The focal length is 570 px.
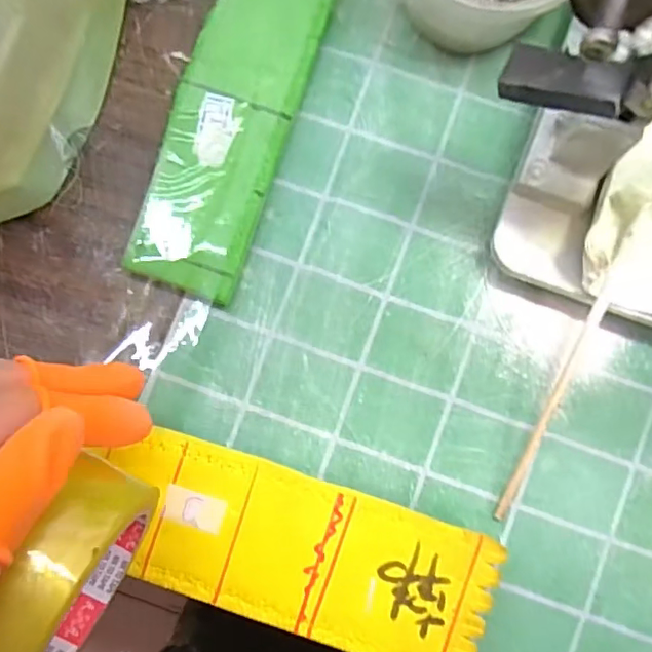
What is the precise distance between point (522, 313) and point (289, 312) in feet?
0.387

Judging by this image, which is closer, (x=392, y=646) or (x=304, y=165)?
(x=392, y=646)

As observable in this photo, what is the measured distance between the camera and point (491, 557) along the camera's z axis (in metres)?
0.251

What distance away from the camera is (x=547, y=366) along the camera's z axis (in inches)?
11.74

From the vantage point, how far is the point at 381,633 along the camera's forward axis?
0.242 meters

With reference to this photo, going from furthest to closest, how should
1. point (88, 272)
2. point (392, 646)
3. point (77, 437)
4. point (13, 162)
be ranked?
point (88, 272), point (13, 162), point (392, 646), point (77, 437)

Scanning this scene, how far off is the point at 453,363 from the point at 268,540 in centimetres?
12.6

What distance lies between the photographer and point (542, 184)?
0.924 ft

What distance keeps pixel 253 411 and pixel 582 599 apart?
0.185 metres

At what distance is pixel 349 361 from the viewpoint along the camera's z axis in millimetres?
292

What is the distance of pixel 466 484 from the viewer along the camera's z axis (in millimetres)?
282

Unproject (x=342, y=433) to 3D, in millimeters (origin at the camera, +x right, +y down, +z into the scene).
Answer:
(8, 55, 283)

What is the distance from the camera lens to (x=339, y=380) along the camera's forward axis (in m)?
0.289

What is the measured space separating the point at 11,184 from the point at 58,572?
190mm

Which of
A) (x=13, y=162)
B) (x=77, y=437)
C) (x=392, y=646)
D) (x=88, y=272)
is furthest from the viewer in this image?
(x=88, y=272)

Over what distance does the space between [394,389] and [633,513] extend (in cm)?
13.1

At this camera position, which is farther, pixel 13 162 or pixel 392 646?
pixel 13 162

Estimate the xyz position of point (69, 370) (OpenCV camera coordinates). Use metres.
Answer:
(-0.096, 0.017, 0.209)

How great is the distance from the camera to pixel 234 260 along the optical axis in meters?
0.287

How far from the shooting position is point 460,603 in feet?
0.811

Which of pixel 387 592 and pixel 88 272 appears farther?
pixel 88 272

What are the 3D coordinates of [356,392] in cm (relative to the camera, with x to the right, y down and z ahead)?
(1.5, 3.5, 28.8)

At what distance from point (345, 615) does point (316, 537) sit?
37 mm
